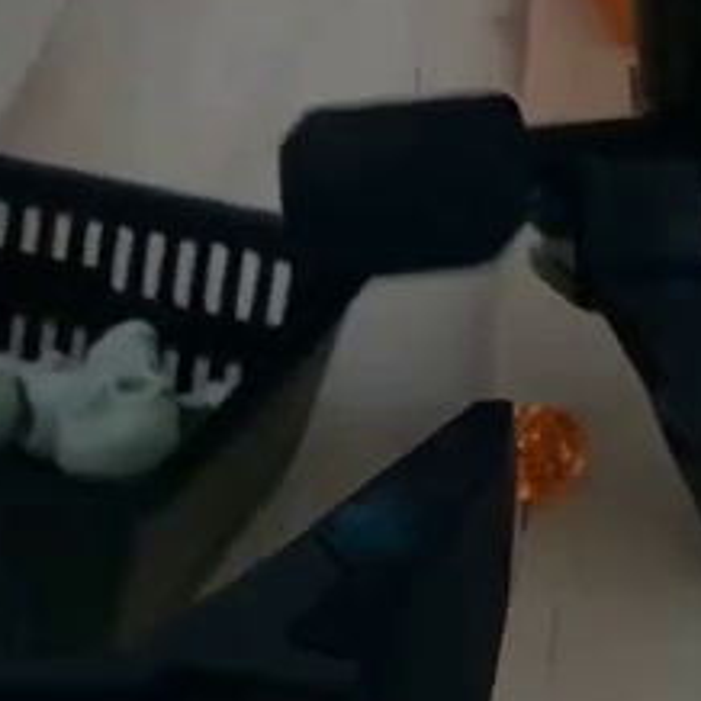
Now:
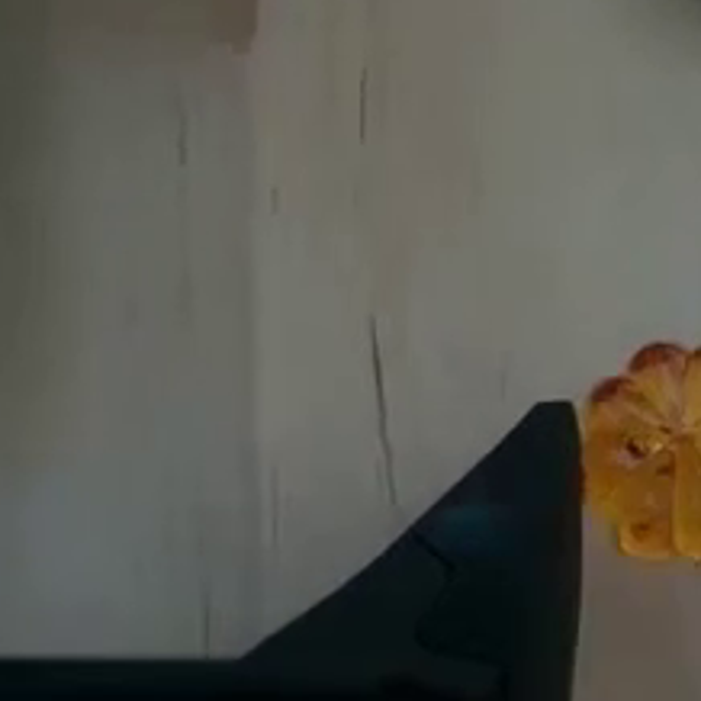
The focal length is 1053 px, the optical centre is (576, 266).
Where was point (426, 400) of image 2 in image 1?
out of view
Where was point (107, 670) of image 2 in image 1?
on the gripper
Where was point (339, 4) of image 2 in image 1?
[524, 690]
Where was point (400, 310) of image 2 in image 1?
out of view
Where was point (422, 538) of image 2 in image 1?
on the gripper
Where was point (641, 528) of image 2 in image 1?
out of view
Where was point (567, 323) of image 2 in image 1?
out of view
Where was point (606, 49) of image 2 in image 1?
out of view
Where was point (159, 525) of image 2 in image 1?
out of view
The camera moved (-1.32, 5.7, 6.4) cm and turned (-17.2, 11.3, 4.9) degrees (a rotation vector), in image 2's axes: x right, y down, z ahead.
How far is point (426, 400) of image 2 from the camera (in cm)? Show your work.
Match in image 1: out of view, so can't triangulate
Depth by eye ≈ 12.4 cm
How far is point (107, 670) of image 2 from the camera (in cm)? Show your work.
Match in image 1: it moves with the camera, so can't triangulate
Depth by eye ≈ 3.6 cm
